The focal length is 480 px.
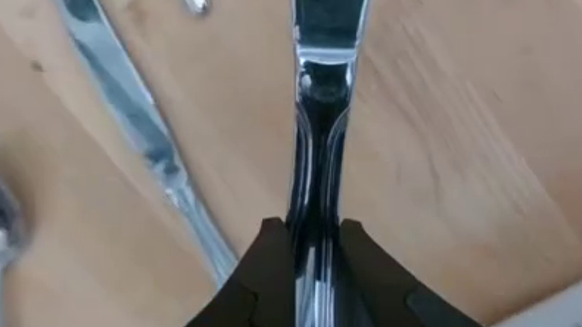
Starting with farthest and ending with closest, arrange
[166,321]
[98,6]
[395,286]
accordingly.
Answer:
1. [166,321]
2. [98,6]
3. [395,286]

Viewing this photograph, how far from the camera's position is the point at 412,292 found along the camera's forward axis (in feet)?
0.239

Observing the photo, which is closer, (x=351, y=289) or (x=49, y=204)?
(x=351, y=289)

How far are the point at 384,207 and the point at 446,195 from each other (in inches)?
1.01

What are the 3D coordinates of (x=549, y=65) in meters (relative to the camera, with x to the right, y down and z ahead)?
(0.099, -0.038, 0.187)

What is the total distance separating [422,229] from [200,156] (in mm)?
101

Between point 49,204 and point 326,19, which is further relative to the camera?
point 49,204

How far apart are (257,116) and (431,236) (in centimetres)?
9.1

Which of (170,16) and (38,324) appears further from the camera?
(38,324)

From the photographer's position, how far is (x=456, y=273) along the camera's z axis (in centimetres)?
21.0

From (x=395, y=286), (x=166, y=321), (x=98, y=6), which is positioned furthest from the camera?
(x=166, y=321)

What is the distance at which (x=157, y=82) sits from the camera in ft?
0.643

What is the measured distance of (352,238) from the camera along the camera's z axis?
0.095m

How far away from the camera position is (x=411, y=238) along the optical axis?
0.208 metres

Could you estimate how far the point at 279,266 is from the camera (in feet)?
0.263

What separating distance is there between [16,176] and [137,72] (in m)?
0.076

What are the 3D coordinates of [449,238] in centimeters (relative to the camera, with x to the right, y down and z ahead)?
(6.7, 3.2, 20.7)

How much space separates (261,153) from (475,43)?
0.095 m

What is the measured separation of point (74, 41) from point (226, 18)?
65mm

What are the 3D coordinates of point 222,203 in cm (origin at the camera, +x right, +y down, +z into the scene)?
(-3.1, 1.7, 20.8)

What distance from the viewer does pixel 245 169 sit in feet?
0.668

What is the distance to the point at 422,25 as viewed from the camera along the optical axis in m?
0.186

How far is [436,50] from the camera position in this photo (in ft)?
0.617
